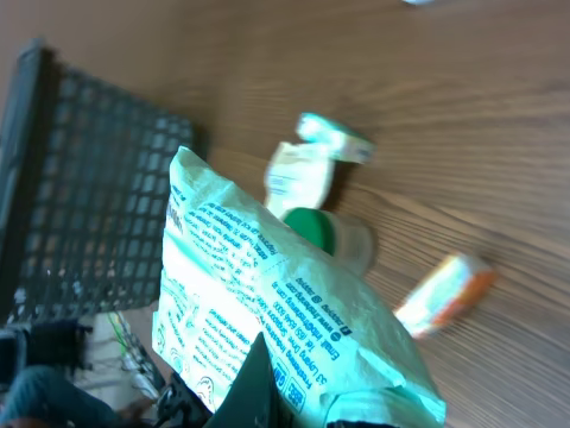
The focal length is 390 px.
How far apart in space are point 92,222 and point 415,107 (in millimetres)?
489

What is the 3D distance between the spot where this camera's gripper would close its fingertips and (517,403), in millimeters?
268

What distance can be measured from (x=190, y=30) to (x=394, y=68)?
0.618 m

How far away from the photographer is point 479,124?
331 mm

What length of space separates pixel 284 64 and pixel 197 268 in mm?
522

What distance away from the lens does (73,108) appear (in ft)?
1.788

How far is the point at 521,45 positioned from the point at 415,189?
15.4 centimetres

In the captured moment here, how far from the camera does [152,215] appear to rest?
2.185ft

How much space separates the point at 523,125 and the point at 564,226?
9.0cm

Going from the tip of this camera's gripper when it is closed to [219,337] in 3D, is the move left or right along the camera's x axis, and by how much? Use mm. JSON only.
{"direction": "left", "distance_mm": 25}

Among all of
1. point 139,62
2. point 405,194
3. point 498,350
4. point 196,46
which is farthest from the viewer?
point 139,62

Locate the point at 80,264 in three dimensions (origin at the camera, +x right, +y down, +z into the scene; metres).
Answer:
(-0.307, 0.076, 0.606)

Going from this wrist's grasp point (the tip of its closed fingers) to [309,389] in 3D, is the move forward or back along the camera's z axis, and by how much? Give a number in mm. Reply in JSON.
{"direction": "back", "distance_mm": 30}

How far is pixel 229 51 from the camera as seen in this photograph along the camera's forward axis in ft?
2.339

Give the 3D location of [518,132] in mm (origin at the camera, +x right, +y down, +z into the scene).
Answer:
(194, -68, 304)

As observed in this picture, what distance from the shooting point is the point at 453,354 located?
12.46 inches

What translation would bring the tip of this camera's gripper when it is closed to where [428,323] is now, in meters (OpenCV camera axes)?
(0.102, 0.050, 0.193)

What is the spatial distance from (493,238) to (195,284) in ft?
0.912

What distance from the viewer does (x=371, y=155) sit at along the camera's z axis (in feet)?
1.377

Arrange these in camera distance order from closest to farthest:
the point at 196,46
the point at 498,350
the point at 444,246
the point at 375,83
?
the point at 498,350 → the point at 444,246 → the point at 375,83 → the point at 196,46

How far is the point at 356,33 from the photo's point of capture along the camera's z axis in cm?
46.8

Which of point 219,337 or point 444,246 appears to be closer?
point 219,337

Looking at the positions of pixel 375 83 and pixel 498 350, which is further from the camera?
pixel 375 83

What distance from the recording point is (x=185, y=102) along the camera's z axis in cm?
82.4

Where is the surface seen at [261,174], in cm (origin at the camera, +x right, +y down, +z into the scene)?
(-3.2, -5.8, 57.2)

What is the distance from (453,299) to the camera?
276 millimetres

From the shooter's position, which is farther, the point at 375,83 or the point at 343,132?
the point at 375,83
